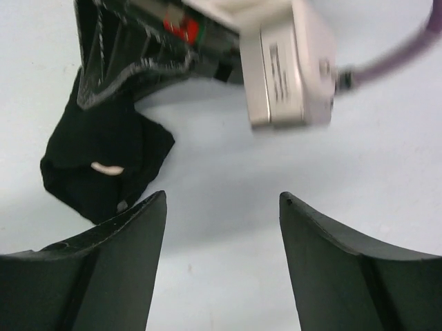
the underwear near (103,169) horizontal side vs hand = left
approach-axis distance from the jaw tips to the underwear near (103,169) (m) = 0.038
